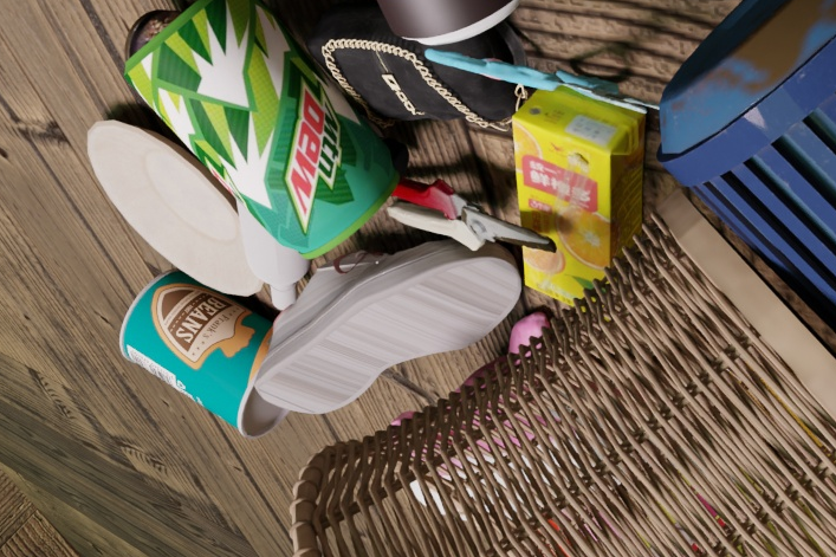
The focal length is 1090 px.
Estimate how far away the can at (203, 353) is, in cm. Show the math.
Endpoints: (128, 308), (288, 412)
Real size ~ 17.4 cm
Apparent size = sqrt((288 - 128)**2 + (412 - 308)**2) = 191 px
Depth = focal length * real size / apparent size = 1090 * 17.4 / 191 = 99.3 cm
